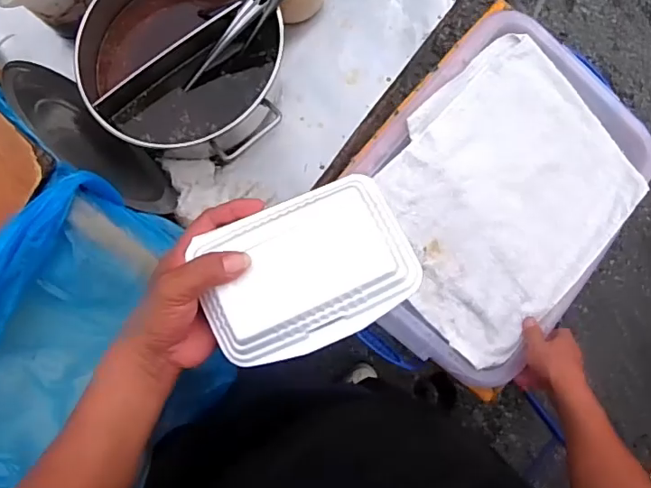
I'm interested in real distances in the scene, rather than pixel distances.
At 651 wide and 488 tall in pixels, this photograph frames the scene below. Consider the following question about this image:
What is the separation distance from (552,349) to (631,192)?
0.292m

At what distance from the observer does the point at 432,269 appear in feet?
2.496

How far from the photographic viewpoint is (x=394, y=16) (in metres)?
0.909

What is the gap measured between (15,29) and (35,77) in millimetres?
268

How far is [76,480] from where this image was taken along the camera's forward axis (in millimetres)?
368

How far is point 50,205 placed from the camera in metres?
0.535

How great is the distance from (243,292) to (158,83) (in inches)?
19.95

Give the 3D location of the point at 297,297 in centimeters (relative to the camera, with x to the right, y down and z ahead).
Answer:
(-2.1, 4.1, 42.1)

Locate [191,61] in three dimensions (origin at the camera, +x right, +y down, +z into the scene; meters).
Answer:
(-0.210, -0.276, 0.806)

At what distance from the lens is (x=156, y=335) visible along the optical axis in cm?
41.7

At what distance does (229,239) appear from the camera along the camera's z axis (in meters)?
0.442

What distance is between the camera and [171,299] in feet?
1.356

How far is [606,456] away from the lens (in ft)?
1.700

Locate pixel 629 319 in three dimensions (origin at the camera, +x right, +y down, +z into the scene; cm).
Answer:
(101.2, 27.0, 166.1)

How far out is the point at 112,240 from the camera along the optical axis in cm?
54.6

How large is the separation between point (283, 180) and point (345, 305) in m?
0.484
